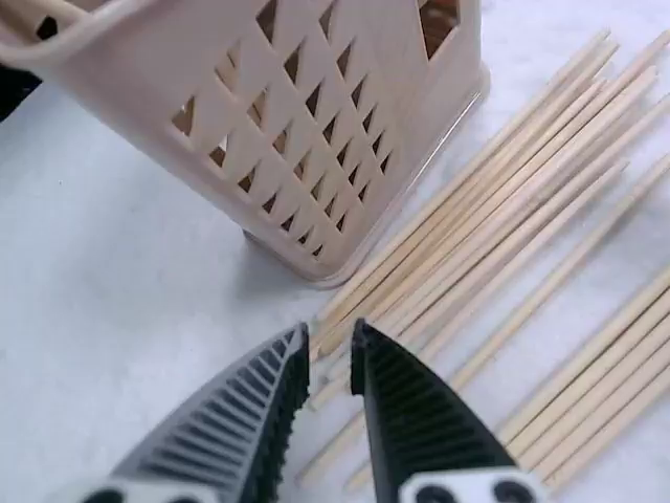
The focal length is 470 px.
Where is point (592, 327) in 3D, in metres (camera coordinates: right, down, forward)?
(0.099, 0.029, 0.183)

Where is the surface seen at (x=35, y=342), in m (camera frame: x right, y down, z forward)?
(-0.173, 0.051, 0.273)

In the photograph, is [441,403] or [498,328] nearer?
[441,403]

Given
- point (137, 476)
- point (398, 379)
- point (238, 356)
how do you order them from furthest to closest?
point (238, 356) > point (398, 379) > point (137, 476)

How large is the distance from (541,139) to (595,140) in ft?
0.071

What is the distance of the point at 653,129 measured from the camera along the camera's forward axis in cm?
20.3

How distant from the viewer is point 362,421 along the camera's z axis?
19.8 cm

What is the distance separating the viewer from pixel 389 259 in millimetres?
219

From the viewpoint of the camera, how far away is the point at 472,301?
0.659ft

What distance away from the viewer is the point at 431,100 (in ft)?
0.659

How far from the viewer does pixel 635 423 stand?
0.552 ft

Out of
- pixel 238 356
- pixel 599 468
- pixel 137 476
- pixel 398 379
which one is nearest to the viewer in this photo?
pixel 137 476

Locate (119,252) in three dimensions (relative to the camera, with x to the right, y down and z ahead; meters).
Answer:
(-0.125, -0.001, 0.276)

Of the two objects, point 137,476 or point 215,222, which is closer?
point 137,476

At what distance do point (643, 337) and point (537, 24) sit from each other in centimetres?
16.0

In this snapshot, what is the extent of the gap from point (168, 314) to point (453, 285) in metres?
0.148

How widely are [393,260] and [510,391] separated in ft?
0.240

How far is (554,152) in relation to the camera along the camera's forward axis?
8.38 inches

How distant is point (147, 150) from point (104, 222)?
199 mm

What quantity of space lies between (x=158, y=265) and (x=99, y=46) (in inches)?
7.44

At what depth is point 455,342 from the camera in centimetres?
19.7

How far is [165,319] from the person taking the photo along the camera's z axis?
0.250m

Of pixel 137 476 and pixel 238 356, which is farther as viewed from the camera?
pixel 238 356
